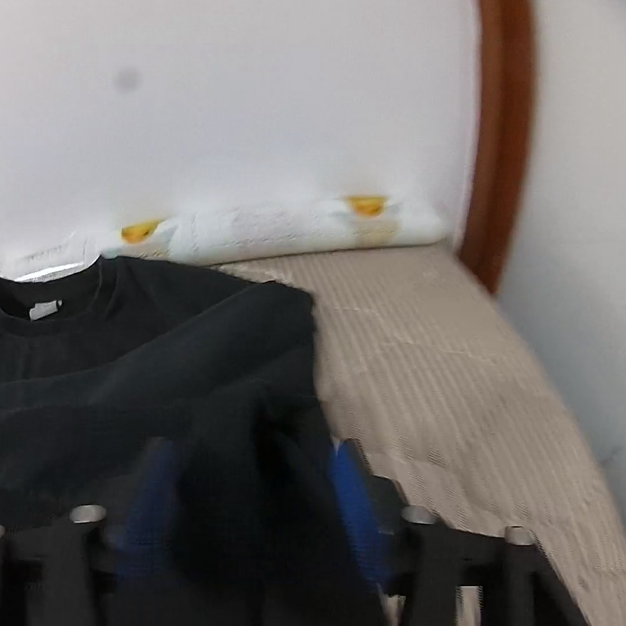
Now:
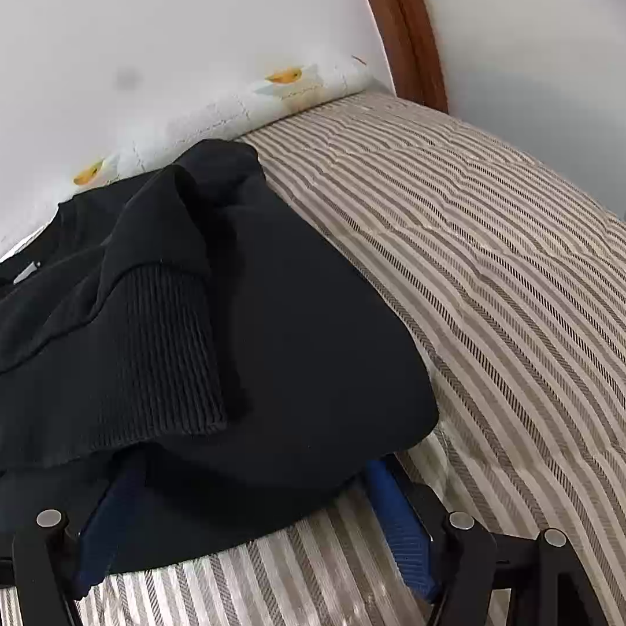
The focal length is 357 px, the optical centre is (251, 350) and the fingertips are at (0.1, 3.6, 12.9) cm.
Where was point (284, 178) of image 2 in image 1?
[333, 345]
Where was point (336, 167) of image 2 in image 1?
[380, 352]
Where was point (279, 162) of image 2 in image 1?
[333, 318]
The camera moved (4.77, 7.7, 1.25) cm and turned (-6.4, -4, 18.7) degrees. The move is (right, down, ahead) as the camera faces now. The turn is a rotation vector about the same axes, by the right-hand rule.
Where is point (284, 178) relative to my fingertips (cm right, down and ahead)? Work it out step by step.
Match in image 1: (333, 345)
Lens distortion: too large to triangulate
Depth by eye: about 25.2 cm
Right of the camera: about 2.6 cm
Down from the camera: about -13.2 cm
From the fingertips = (right, down, depth) - fingertips = (2.6, -13.2, 25.2) - (0.1, 3.6, 12.9) = (2.5, -16.8, 12.3) cm
Between the fingers? no
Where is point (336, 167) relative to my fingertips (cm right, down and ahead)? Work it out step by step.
Match in image 1: (380, 352)
Lens distortion: too large to triangulate
Depth by eye: about 23.8 cm
Right of the camera: about 6.4 cm
Down from the camera: about -13.8 cm
From the fingertips = (right, down, depth) - fingertips = (6.4, -13.8, 23.8) - (0.1, 3.6, 12.9) = (6.3, -17.4, 10.9) cm
Between the fingers? no
